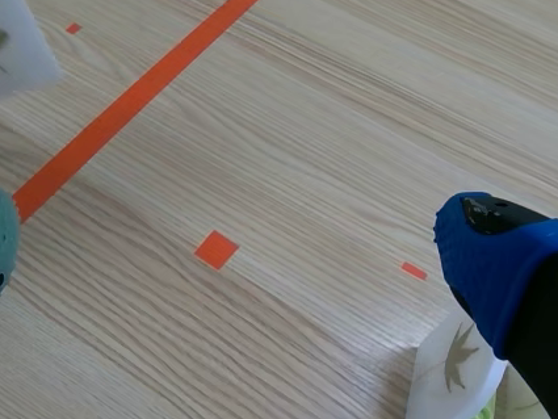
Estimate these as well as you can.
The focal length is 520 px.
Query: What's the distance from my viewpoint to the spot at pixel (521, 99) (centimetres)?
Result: Depth: 40.2 centimetres.
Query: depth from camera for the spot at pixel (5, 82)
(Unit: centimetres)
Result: That's 26.9 centimetres.
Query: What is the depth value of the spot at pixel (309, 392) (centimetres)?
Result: Depth: 27.9 centimetres.
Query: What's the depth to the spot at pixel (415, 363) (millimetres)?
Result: It's 291 millimetres away.
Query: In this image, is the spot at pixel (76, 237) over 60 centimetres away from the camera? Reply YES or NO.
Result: NO.
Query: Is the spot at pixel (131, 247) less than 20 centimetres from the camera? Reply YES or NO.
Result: NO.
